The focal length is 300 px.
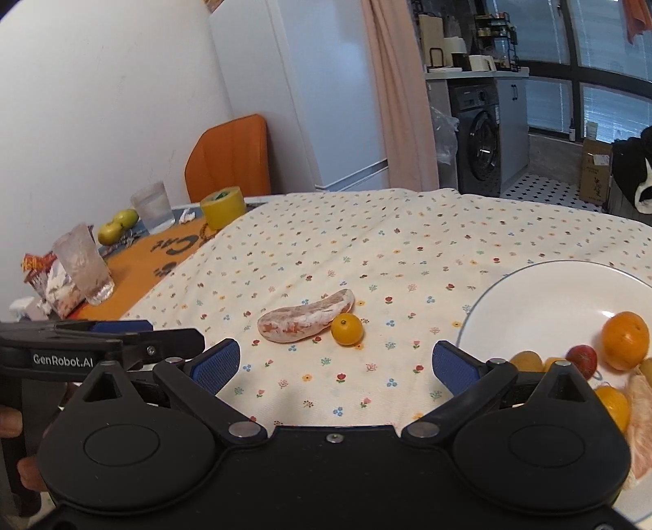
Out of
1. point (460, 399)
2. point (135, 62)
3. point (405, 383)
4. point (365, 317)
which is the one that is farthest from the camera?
point (135, 62)

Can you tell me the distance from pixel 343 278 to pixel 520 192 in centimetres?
215.3

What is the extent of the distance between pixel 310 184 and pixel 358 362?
2.890 feet

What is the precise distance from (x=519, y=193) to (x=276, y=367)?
2241 millimetres

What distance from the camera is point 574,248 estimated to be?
0.26 metres

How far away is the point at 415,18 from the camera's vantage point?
3.569 ft

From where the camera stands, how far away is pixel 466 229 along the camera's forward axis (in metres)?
0.33

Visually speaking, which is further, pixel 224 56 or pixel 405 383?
pixel 224 56

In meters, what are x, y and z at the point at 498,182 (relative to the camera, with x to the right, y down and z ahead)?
(1.095, -0.587, 1.765)

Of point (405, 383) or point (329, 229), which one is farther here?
point (329, 229)

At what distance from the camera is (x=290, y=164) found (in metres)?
1.03

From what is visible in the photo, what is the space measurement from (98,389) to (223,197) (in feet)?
1.54

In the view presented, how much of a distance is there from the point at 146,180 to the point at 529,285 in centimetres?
132.0

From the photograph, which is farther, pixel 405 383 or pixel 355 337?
pixel 355 337

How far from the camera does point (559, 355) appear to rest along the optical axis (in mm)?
167

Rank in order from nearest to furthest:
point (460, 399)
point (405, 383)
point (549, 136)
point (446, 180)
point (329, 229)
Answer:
point (460, 399), point (405, 383), point (329, 229), point (446, 180), point (549, 136)

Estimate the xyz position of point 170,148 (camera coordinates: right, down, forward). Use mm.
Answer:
(-695, -511, 1075)

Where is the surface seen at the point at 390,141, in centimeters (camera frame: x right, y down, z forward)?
(21.1, -49.3, 108.3)

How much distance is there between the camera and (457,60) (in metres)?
1.47

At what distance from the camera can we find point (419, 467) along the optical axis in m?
0.05

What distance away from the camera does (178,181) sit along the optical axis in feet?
3.78

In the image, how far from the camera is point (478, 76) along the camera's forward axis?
1.27m

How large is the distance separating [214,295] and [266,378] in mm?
149
